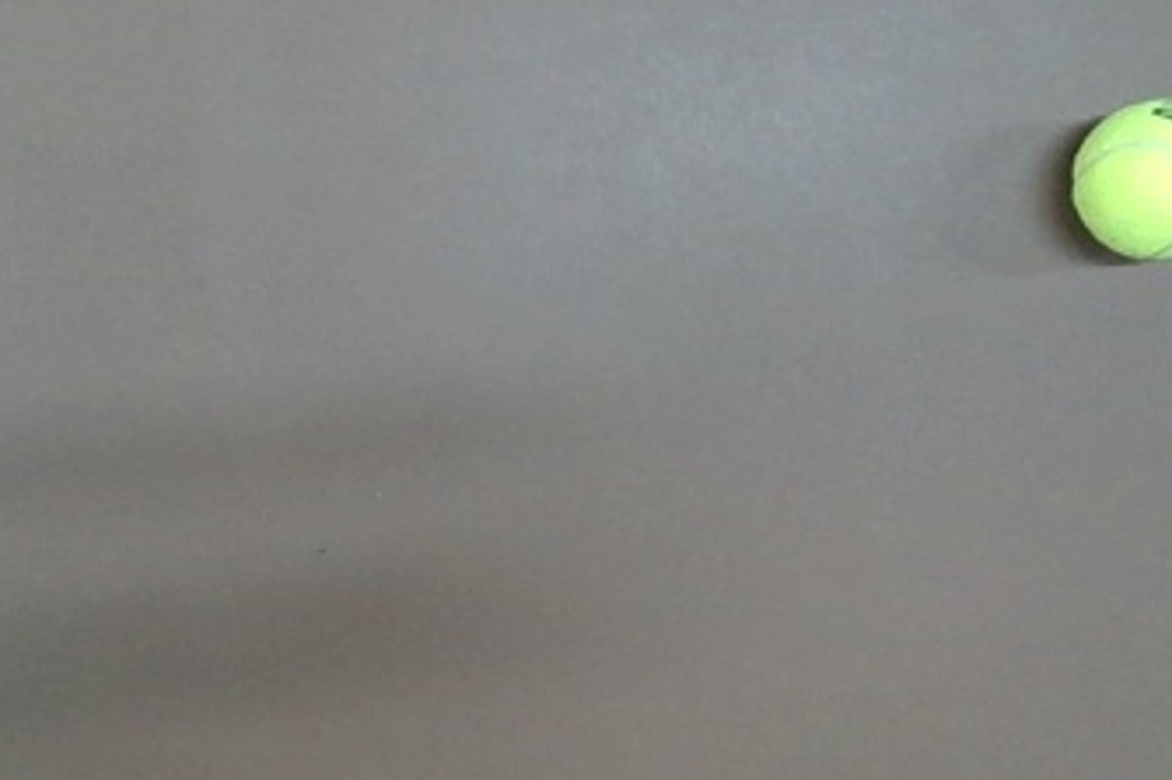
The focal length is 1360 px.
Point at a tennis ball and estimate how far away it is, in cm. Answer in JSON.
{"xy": [1156, 169], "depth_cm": 55.3}
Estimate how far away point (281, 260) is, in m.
0.607
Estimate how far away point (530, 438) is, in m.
0.617
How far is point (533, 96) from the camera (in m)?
0.600
